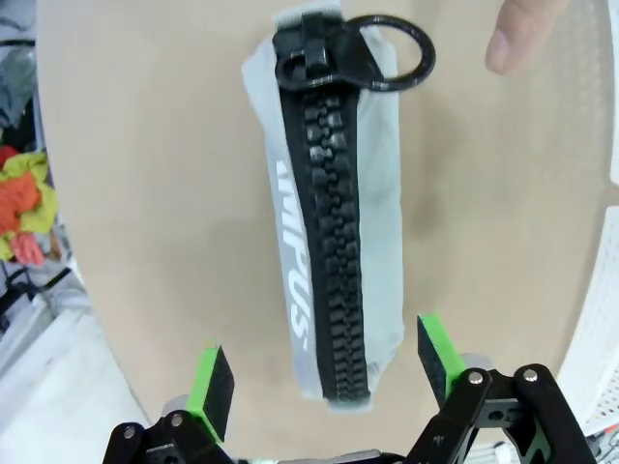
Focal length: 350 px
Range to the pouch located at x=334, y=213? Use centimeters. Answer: 12.6 cm
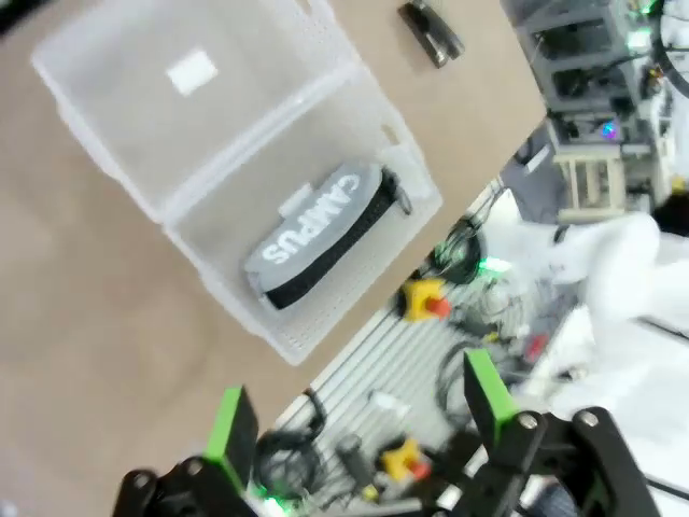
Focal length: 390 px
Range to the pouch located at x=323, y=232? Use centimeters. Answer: 43.1 cm
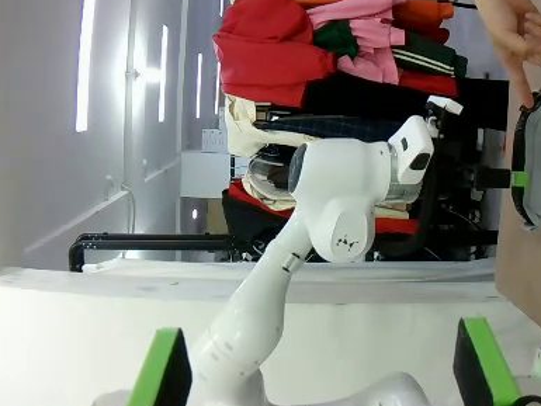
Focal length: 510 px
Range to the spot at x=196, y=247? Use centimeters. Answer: 213.6 cm
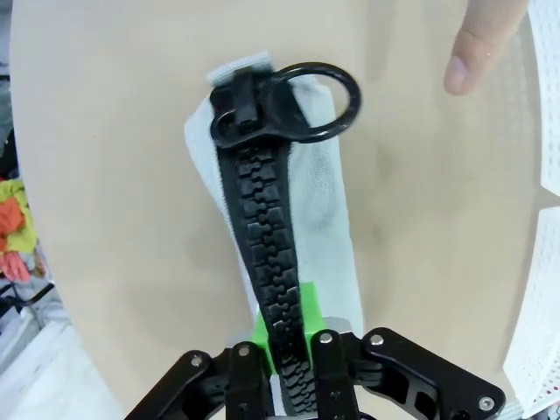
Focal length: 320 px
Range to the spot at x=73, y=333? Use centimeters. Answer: 122.7 cm
